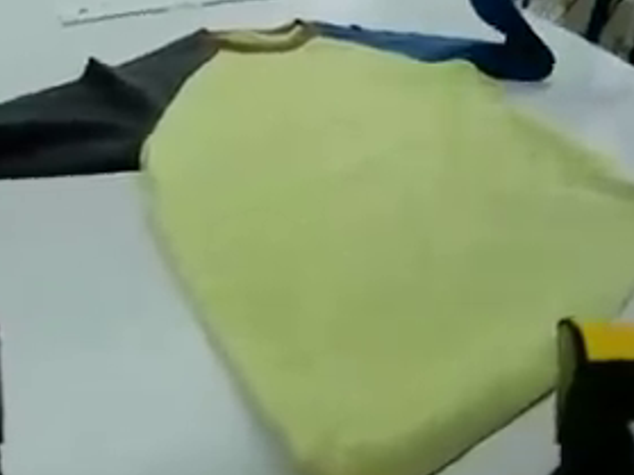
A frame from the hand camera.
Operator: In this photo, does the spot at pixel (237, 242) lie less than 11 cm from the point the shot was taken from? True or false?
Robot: false
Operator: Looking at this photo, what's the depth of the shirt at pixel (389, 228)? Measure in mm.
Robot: 292 mm
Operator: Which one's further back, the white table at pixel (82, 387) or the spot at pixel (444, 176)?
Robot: the spot at pixel (444, 176)
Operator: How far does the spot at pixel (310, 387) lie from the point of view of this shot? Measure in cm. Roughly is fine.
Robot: 21 cm
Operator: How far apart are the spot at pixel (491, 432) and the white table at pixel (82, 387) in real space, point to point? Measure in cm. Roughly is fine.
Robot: 18 cm
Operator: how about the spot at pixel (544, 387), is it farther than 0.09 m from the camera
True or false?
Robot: true
